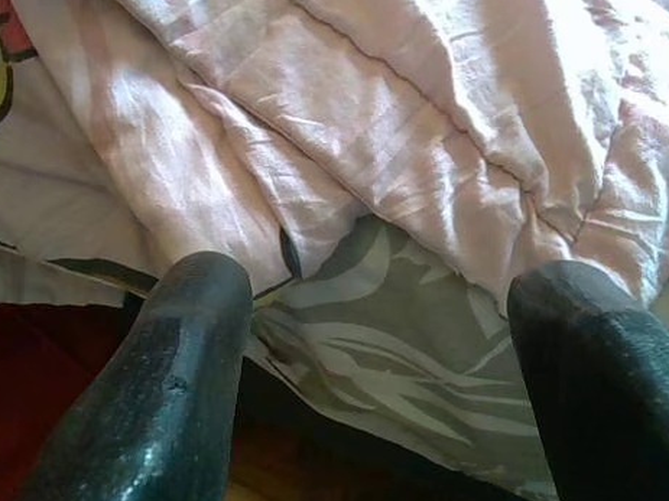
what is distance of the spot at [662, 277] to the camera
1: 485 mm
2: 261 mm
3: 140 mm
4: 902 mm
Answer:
2
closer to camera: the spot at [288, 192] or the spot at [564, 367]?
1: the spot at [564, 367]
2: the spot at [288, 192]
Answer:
1
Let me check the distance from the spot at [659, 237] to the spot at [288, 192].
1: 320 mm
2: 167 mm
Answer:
2
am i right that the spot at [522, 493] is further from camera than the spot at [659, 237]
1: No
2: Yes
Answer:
2
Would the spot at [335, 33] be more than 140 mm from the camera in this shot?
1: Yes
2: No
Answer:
1
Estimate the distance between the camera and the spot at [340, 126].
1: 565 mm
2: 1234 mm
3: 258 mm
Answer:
3
